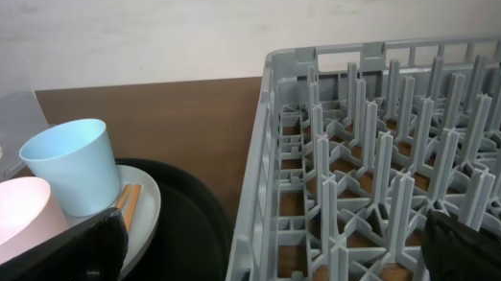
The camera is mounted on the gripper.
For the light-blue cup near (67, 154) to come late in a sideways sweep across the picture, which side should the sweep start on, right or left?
right
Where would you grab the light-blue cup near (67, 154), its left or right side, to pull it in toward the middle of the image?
right
